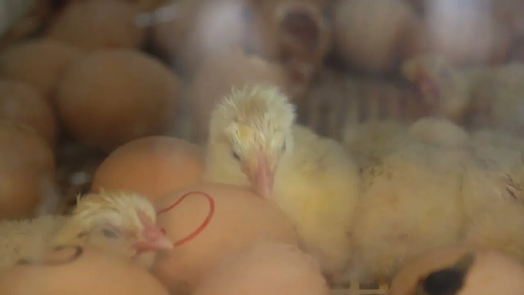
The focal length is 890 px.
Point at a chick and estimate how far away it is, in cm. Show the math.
Location: (286, 168)
Opposite edges: (224, 97), (350, 250)
Size in the image = √((350 - 224)² + (250 - 97)²) = 198 px
Actual size ≈ 8.0 cm
Distance = focal length × actual size / size in the image = 890 × 8.0 / 198 = 36.0 cm
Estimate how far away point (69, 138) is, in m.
0.418
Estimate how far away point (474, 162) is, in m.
0.368
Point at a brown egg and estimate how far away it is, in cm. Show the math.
Location: (213, 230)
Opposite edges: (156, 257), (276, 207)
Size in the image = √((276 - 156)² + (257 - 207)²) = 130 px
Actual size ≈ 4.6 cm
Distance = focal length × actual size / size in the image = 890 × 4.6 / 130 = 31.5 cm
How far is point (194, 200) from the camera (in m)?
0.323
